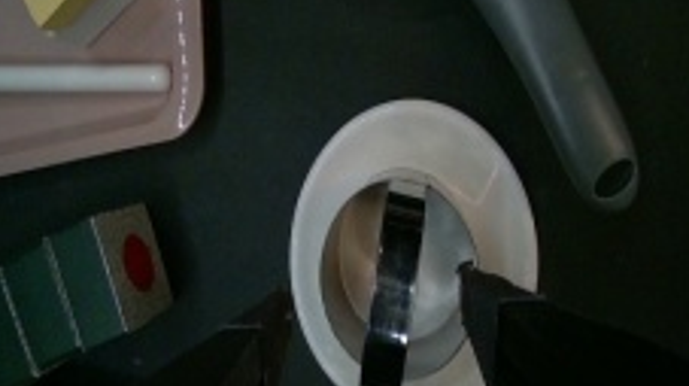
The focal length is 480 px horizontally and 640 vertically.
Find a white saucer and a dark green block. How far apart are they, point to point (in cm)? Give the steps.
White saucer: pixel (435, 144), depth ≈ 19.4 cm
Dark green block: pixel (47, 323), depth ≈ 19.1 cm
Offset across the image ≈ 16.7 cm
Depth offset = 19.4 − 19.1 = 0.3 cm
Distance = √(offset across the image² + depth offset²) = √(16.7² + 0.3²) = 16.7 cm
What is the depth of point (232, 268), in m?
0.226
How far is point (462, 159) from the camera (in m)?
0.193
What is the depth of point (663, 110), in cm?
18.8
